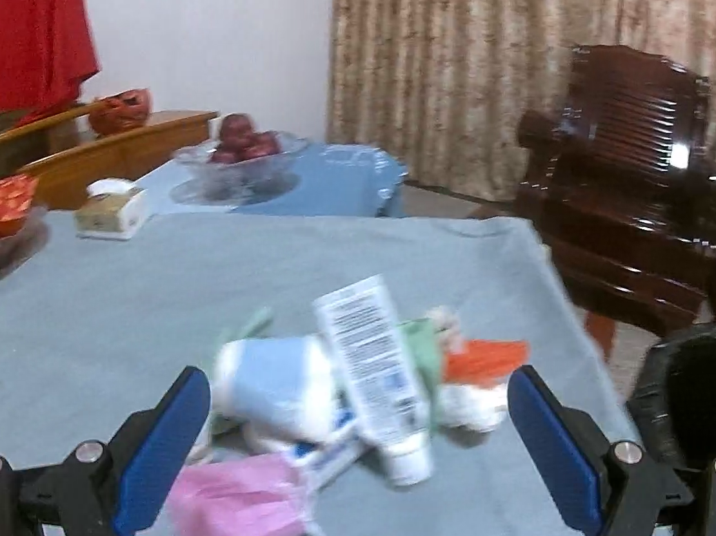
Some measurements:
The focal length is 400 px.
(1) To fix the centring error on the pink face mask at (235, 508), should the camera be rotated right or left?
Solution: Left
(2) Pick the item nearer the photo's right edge: the white squeeze tube or the pink face mask at (235, 508)?
Solution: The white squeeze tube
